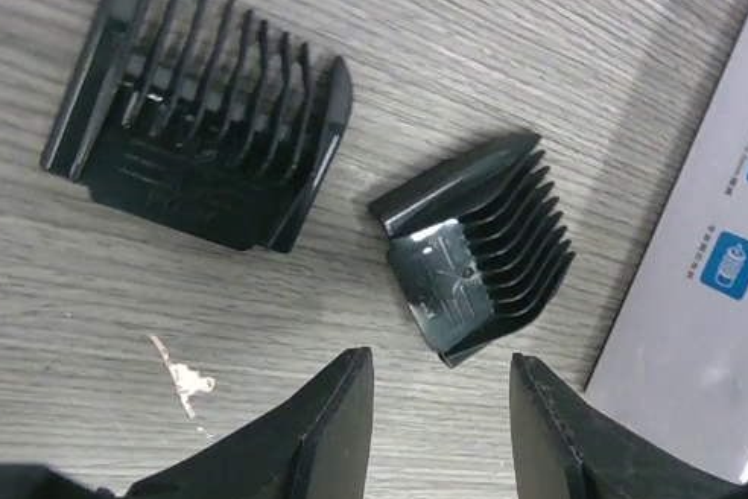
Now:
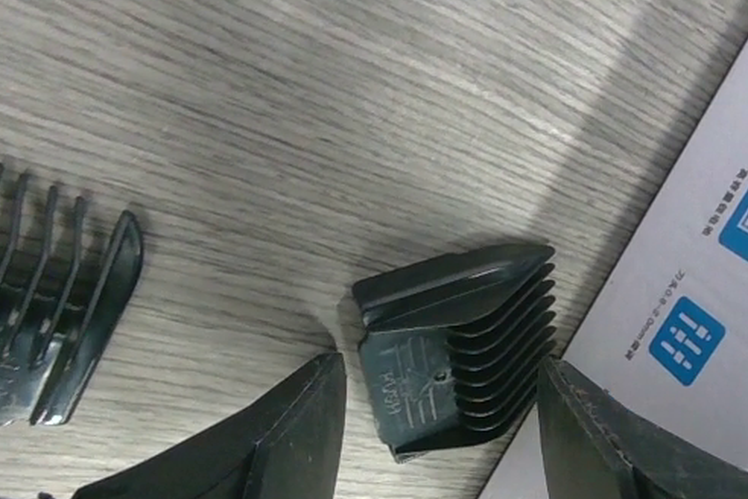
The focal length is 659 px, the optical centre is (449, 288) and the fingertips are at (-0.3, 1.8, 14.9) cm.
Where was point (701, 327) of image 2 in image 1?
out of view
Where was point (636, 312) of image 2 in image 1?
[728, 154]
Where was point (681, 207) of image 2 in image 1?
out of view
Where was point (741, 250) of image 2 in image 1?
out of view
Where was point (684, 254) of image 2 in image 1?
out of view
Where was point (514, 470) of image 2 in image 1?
[630, 328]
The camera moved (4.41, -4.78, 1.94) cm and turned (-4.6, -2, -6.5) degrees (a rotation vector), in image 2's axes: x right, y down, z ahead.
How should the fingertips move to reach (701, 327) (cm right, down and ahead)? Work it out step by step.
Match in image 1: out of view, so can't triangulate
Depth ~ 14.2 cm
Right of the camera = (x - centre x) * depth / focal length = (701 - 449) * 14.2 / 659 = 5.4 cm
Down from the camera = (y - centre y) * depth / focal length = (327 - 288) * 14.2 / 659 = 0.8 cm
From the fingertips = (right, down, depth) - fingertips = (5.4, 0.8, 14.2) - (-0.3, 1.8, 14.9) = (5.7, -1.0, -0.7) cm
Between the fingers? no
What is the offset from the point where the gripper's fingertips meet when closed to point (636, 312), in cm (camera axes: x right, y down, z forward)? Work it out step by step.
Match in image 1: (728, 154)
Lens distortion: small
Without the rotation = (728, 154) rotated by (4.6, 2, 6.5) degrees = (778, 131)
Disparity in y = 131 - 312 = -181 px
Pixels from centre = 131 - 288 = -157 px
Depth = (focal length * move down - pixels from centre * move ahead) / disparity = (659 * (-4.78) - (-157) * 1.94) / (-181) = (-3150.02 - (-304.58)) / (-181) = -2845.44 / (-181) = 15.7 cm
Right of the camera = (x - centre x) * depth / focal length = (636 - 449) * 15.7 / 659 = 4.5 cm
Down from the camera = (y - centre y) * depth / focal length = (312 - 288) * 15.7 / 659 = 0.6 cm
From the fingertips = (right, down, depth) - fingertips = (4.5, 0.6, 15.7) - (-0.3, 1.8, 14.9) = (4.8, -1.2, 0.8) cm
Between the fingers? maybe
